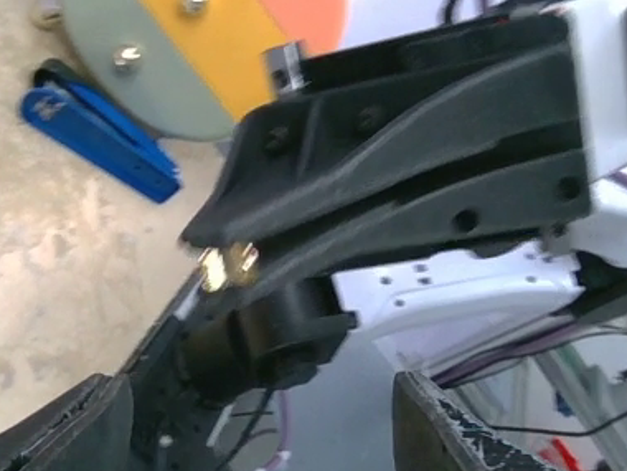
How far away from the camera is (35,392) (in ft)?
1.481

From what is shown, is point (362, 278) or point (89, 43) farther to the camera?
point (89, 43)

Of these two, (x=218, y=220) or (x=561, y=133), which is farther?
(x=561, y=133)

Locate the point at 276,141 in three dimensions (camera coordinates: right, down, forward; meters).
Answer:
(-0.012, -0.029, 0.219)

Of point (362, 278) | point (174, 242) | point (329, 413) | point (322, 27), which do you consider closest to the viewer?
point (362, 278)

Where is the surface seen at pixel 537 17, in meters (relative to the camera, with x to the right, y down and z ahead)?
(0.063, -0.061, 0.203)

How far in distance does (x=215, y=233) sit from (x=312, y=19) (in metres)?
0.447

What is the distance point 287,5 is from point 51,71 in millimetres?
199

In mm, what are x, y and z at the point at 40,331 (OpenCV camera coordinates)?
(-187, 66, 477)

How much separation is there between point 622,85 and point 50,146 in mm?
466

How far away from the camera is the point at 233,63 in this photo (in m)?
0.599

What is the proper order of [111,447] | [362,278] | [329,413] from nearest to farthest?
[111,447] → [362,278] → [329,413]

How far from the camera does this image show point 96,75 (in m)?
0.621

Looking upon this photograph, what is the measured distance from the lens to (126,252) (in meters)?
0.583

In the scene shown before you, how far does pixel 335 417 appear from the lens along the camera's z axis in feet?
2.300

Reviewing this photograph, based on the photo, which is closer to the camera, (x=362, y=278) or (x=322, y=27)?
(x=362, y=278)

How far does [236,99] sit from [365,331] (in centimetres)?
23.9

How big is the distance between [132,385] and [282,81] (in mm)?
334

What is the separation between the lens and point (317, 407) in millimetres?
684

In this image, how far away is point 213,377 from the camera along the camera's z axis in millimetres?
532

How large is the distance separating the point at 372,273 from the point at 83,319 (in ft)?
0.698

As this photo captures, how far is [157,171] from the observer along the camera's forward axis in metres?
0.620

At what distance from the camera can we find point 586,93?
0.217 m
